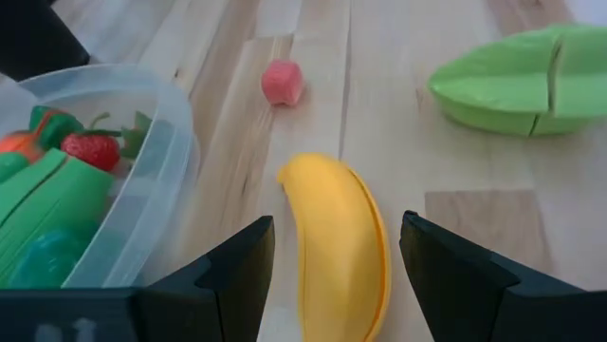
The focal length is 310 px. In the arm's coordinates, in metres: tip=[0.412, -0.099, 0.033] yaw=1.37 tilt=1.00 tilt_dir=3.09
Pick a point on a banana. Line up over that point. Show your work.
Banana: at (342, 238)
Where the gripper would land: (337, 235)
Error right in the image ≈ 0.002 m
Error up in the image ≈ -0.002 m
Image right, in the arm's axes = (cos(yaw), sin(yaw)) = (cos(1.37), sin(1.37)) = (0.199, 0.980)
Image up, in the arm's axes = (-sin(yaw), cos(yaw)) = (-0.980, 0.199)
Move = error right * image right + error up * image up = 0.002 * (0.199, 0.980) + (-0.002) * (-0.980, 0.199) = (0.002, 0.002) m
Goal = tip + move = (0.412, -0.099) + (0.002, 0.002) = (0.414, -0.097) m
Distance to move = sqrt(0.002^2 + 0.002^2) = 0.003 m
Lined up already (within 0.02 m)? 0.003 < 0.02, so yes
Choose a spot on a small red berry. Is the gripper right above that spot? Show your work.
Small red berry: at (96, 148)
Where the gripper would land: (337, 235)
Error right in the image ≈ -0.146 m
Error up in the image ≈ 0.073 m
Image right, in the arm's axes = (cos(yaw), sin(yaw)) = (cos(1.37), sin(1.37)) = (0.199, 0.980)
Image up, in the arm's axes = (-sin(yaw), cos(yaw)) = (-0.980, 0.199)
Move = error right * image right + error up * image up = -0.146 * (0.199, 0.980) + 0.073 * (-0.980, 0.199) = (-0.101, -0.129) m
Goal = tip + move = (0.412, -0.099) + (-0.101, -0.129) = (0.311, -0.228) m
Distance to move = sqrt((-0.101)^2 + (-0.129)^2) = 0.164 m
Lined up (within 0.02 m)? 0.164 >= 0.02, so no
